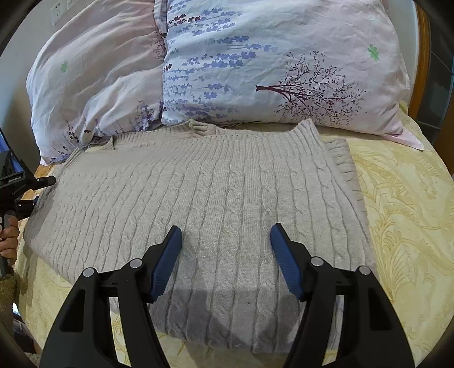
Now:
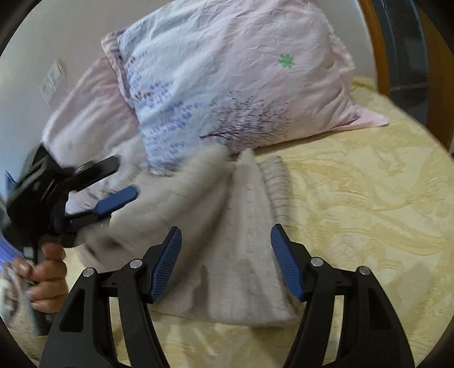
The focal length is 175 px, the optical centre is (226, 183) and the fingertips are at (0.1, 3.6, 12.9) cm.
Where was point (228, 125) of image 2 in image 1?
[298, 85]
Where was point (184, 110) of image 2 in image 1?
[247, 48]
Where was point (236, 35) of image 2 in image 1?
[333, 4]
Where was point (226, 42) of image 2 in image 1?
[322, 4]
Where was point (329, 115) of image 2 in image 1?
[387, 121]
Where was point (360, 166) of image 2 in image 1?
[409, 181]
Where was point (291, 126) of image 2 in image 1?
[358, 116]
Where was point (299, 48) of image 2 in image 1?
[384, 49]
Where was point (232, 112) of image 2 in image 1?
[309, 74]
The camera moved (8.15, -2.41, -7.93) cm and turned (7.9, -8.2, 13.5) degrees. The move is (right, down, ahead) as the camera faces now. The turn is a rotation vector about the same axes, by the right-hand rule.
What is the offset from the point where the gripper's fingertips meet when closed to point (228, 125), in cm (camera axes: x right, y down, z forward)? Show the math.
Same point in image 1: (298, 85)
Lens distortion: too large to triangulate
Depth by eye ≈ 25.6 cm
Right of the camera ≈ 0.2 cm
Down from the camera ≈ -8.9 cm
From the fingertips = (right, down, depth) - fingertips = (0.2, -8.9, 25.6) - (0.1, 3.6, 12.9) = (0.1, -12.5, 12.7) cm
Between the fingers? no
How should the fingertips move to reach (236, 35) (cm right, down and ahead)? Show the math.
Same point in image 1: (333, 4)
Lens distortion: too large to triangulate
Depth by eye ≈ 18.9 cm
Right of the camera ≈ 1.4 cm
Down from the camera ≈ -21.9 cm
From the fingertips = (right, down, depth) - fingertips = (1.4, -21.9, 18.9) - (0.1, 3.6, 12.9) = (1.3, -25.5, 6.0) cm
Between the fingers? no
